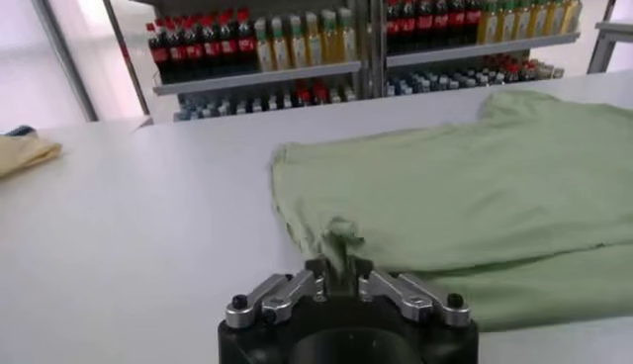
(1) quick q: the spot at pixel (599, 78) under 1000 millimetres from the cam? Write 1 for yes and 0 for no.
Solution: 1
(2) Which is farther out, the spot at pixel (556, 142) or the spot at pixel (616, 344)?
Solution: spot at pixel (556, 142)
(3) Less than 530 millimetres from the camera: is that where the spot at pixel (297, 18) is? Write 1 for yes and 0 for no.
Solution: 0
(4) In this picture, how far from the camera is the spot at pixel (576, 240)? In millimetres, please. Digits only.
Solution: 287
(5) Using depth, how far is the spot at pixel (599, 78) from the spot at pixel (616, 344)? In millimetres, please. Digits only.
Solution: 694
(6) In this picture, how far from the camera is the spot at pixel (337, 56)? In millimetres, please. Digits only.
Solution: 1385
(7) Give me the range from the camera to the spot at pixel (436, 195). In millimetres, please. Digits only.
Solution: 362
